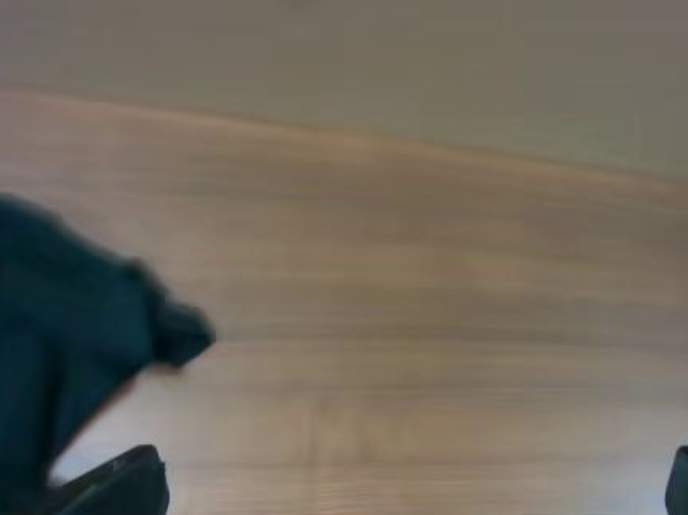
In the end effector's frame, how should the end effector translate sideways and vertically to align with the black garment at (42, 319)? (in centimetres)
left: 24.0 centimetres, then down: 8.8 centimetres

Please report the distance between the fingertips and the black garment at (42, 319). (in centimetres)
33.2 centimetres

